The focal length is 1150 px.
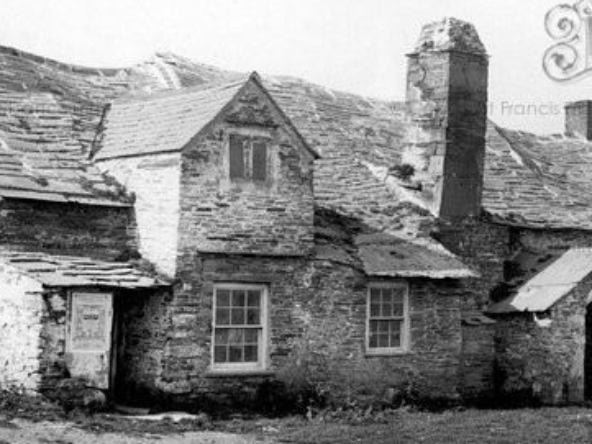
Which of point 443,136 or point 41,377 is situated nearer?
point 41,377

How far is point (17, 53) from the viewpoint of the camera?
27.2 m

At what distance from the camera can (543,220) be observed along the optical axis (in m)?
30.4

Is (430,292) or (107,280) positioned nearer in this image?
(107,280)

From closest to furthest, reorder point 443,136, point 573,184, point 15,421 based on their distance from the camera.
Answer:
point 15,421, point 443,136, point 573,184

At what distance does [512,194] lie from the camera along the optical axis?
31.1 m

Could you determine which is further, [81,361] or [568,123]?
[568,123]

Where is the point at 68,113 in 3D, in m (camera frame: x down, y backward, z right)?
(-2.37, -25.15, -4.99)

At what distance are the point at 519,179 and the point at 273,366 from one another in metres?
12.3

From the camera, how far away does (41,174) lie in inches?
882

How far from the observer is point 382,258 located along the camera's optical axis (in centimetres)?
2467

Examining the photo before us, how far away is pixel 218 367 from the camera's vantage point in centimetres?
2194

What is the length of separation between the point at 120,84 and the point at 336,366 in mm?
9358

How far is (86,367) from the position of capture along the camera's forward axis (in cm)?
2011

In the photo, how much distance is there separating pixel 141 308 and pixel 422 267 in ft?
21.3

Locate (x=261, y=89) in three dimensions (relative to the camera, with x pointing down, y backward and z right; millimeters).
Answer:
(-2596, -22563, -674)

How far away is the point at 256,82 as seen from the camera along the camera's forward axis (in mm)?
22549

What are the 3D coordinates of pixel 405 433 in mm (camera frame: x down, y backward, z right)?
(3731, -20280, 1938)

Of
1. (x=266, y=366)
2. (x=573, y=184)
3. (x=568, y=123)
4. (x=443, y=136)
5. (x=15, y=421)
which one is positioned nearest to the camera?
(x=15, y=421)

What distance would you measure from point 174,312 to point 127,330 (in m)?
1.17

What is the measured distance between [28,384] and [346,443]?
5637 mm

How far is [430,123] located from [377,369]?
23.0 feet

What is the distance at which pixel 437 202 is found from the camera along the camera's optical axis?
2775 centimetres
